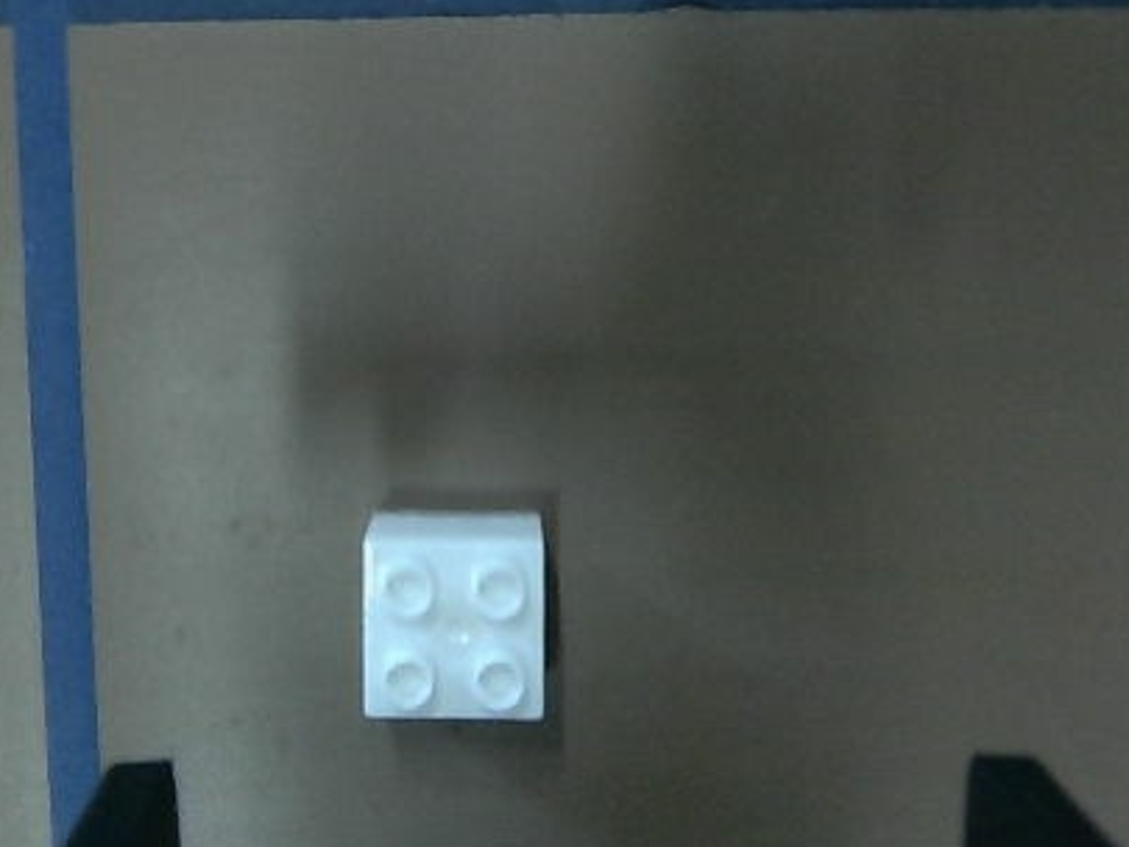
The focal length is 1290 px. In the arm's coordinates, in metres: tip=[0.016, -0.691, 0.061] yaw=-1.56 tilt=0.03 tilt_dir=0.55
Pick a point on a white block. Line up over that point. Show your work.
White block: at (455, 580)
Spot straight below the gripper: (557, 616)
Gap right in the picture ≈ -0.018 m
Gap up in the picture ≈ 0.006 m
Picture right, in the arm's axes = (cos(yaw), sin(yaw)) = (cos(-1.56), sin(-1.56)) = (0.011, -1.000)
Picture up, in the arm's axes = (-sin(yaw), cos(yaw)) = (1.000, 0.011)
Move = gap right * picture right + gap up * picture up = -0.018 * (0.011, -1.000) + 0.006 * (1.000, 0.011) = (0.006, 0.018) m
New position = tip + move = (0.016, -0.691) + (0.006, 0.018) = (0.022, -0.673) m
Length of the move = sqrt(0.006^2 + 0.018^2) = 0.019 m
Lined up already (within 0.02 m)? 0.019 < 0.02, so yes
